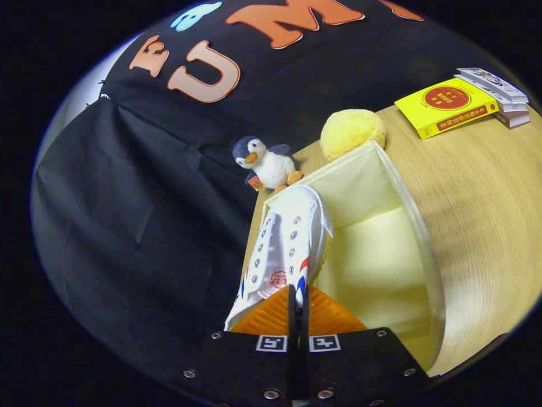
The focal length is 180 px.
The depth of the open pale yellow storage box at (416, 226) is 0.113 meters.
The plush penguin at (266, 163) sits 0.535 meters from the camera.
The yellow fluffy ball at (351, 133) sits 0.337 meters from the camera.
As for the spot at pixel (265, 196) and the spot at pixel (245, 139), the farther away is the spot at pixel (265, 196).
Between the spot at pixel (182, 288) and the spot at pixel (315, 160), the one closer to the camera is the spot at pixel (315, 160).
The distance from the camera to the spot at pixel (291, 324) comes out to 0.083 meters.
